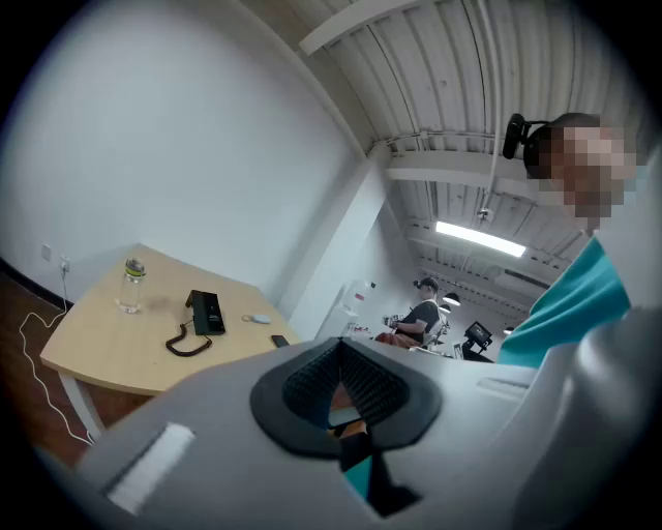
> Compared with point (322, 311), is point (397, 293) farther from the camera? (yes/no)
yes
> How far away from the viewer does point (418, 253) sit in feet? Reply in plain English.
Roughly 14.4 feet from the viewpoint.
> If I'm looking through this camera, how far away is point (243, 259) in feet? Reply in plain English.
Close to 3.9 feet.
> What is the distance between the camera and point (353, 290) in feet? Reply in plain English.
Depth: 6.6 feet.
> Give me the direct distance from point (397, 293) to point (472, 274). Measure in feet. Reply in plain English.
roughly 7.7 feet
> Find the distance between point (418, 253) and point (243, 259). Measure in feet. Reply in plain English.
About 15.0 feet, straight-line.
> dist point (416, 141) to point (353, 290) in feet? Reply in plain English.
Estimated: 6.5 feet.
